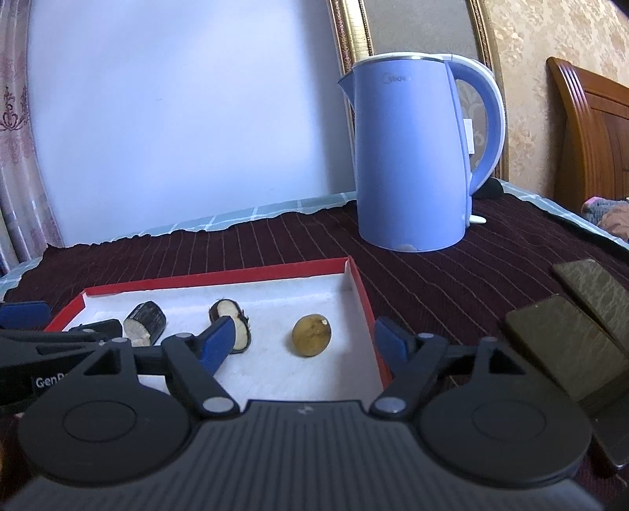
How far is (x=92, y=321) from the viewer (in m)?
0.274

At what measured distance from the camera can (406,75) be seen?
0.257 metres

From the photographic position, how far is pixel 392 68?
25.8cm

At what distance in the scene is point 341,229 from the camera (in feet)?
1.368

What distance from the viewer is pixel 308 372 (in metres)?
0.189

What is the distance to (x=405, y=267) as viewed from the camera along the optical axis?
0.299m

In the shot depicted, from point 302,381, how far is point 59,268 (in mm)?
590

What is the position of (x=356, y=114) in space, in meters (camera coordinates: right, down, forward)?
(0.063, -0.166, 0.327)

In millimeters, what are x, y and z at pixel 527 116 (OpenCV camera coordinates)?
(622, -376, 575)

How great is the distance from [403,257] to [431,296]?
8.3 centimetres

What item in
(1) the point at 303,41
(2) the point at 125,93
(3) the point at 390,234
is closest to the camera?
(3) the point at 390,234

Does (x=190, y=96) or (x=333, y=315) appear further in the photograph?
(x=190, y=96)

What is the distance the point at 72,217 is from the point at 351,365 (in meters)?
1.198

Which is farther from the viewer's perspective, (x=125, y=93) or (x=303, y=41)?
(x=125, y=93)

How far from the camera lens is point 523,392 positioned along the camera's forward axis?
50mm

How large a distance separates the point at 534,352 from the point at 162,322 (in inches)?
11.97

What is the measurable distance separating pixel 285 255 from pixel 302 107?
0.508 meters

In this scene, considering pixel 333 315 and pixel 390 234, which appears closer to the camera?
pixel 333 315

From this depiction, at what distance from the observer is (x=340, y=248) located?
365 millimetres

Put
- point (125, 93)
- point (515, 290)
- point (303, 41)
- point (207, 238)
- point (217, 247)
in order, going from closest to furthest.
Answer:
point (515, 290)
point (217, 247)
point (207, 238)
point (303, 41)
point (125, 93)

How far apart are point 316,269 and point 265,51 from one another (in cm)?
66.9

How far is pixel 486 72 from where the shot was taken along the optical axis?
24.3 centimetres

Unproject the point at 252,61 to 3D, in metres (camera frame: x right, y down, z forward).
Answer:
(-0.140, -0.503, 0.655)
